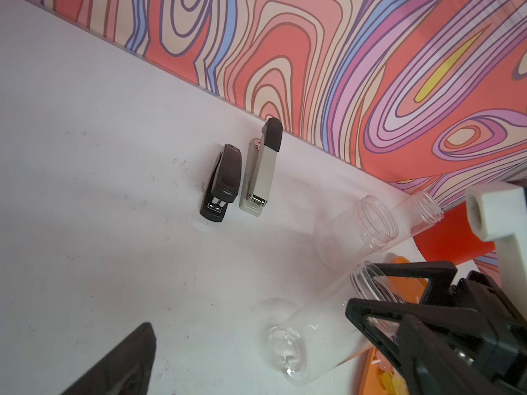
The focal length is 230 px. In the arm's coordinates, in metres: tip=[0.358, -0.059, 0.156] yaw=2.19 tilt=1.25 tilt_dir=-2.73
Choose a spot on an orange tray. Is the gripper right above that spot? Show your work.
Orange tray: pixel (365, 381)
Where the gripper would land: (173, 377)
Error right in the image ≈ 0.212 m
Error up in the image ≈ 0.008 m
Image right, in the arm's axes = (cos(yaw), sin(yaw)) = (cos(2.19), sin(2.19)) = (-0.580, 0.814)
Image up, in the arm's axes = (-sin(yaw), cos(yaw)) = (-0.814, -0.580)
Move = error right * image right + error up * image up = 0.212 * (-0.580, 0.814) + 0.008 * (-0.814, -0.580) = (-0.129, 0.168) m
Target = tip + move = (0.358, -0.059) + (-0.129, 0.168) = (0.229, 0.109) m
Distance to move = sqrt((-0.129)^2 + 0.168^2) = 0.212 m
Lined up (within 0.02 m)? 0.212 >= 0.02, so no
